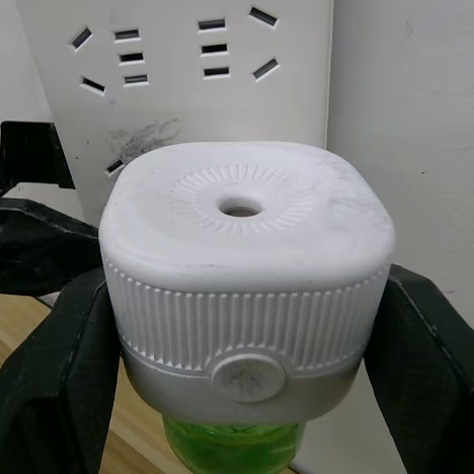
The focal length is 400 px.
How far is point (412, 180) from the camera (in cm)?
16.3
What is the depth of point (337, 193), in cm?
8.0
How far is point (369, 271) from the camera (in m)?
0.07
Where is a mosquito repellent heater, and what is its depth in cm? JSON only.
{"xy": [245, 266], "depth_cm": 6.2}
